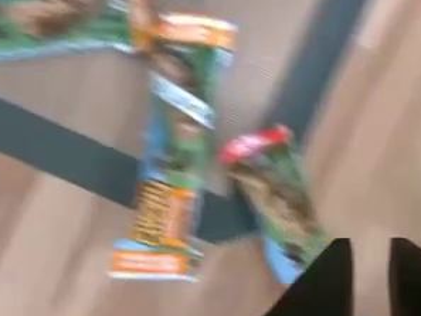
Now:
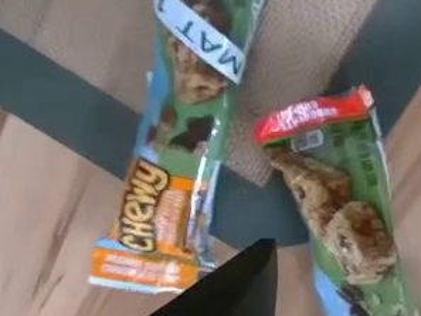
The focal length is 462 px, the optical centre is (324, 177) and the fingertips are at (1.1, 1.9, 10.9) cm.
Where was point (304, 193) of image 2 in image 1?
[258, 190]
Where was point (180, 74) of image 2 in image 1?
[176, 126]
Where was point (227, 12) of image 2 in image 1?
[201, 89]
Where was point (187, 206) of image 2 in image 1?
[184, 208]
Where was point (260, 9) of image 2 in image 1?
[217, 87]
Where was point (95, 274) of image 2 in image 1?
[114, 269]
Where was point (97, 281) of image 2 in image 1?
[116, 275]
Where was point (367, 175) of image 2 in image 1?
[295, 175]
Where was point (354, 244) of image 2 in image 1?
[293, 216]
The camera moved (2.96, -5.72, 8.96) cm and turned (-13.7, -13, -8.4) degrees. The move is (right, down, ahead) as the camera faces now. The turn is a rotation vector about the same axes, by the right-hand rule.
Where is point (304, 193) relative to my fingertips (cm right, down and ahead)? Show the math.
In image 1: (258, 190)
Lens distortion: small
Without the rotation = (258, 190) rotated by (13.7, 13, 8.4) degrees = (370, 76)
Shift in y = 76 - 193 = -117 px
Pixels from centre = 76 - 177 = -101 px
Depth = (focal length * move down - pixels from centre * move ahead) / shift = (462 * (-5.72) - (-101) * 8.96) / (-117) = (-2642.64 - (-904.96)) / (-117) = -1737.68 / (-117) = 14.9 cm
Right of the camera = (x - centre x) * depth / focal length = (304 - 324) * 14.9 / 462 = -0.6 cm
Down from the camera = (y - centre y) * depth / focal length = (193 - 177) * 14.9 / 462 = 0.5 cm
Offset = (right, down, depth) - fingertips = (-0.6, 0.5, 14.9) - (1.1, 1.9, 10.9) = (-1.7, -1.4, 4.0) cm
Is that point where the fingertips would close? no
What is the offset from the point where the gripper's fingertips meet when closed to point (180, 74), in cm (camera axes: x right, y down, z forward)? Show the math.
In image 1: (176, 126)
Lens distortion: small
Without the rotation = (176, 126) rotated by (13.7, 13, 8.4) degrees = (297, -1)
Shift in x = 297 - 180 = 117 px
Pixels from centre = 297 - 324 = -27 px
Depth = (focal length * move right - pixels from centre * move ahead) / shift = (462 * 2.96 - (-27) * 8.96) / 117 = (1367.52 - (-241.92)) / 117 = 1609.44 / 117 = 13.8 cm
Right of the camera = (x - centre x) * depth / focal length = (180 - 324) * 13.8 / 462 = -4.3 cm
Down from the camera = (y - centre y) * depth / focal length = (74 - 177) * 13.8 / 462 = -3.1 cm
Offset = (right, down, depth) - fingertips = (-4.3, -3.1, 13.8) - (1.1, 1.9, 10.9) = (-5.4, -5.0, 2.9) cm
Is that point where the fingertips would close? no
